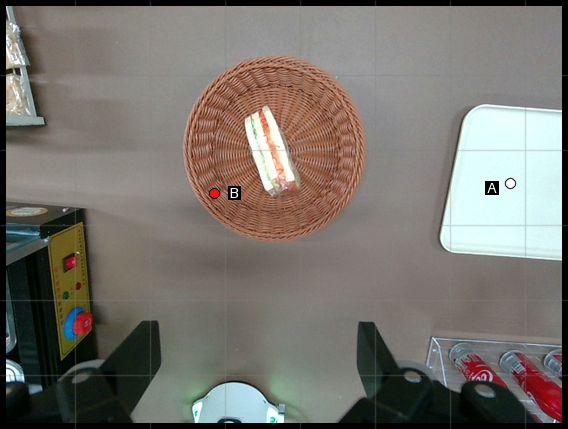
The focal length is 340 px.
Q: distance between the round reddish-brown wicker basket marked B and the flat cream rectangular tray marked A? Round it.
They're about 21 in apart.
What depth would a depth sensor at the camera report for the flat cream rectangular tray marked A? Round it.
It's about 24 in away.
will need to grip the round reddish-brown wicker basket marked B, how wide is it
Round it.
Somewhere near 11 in.
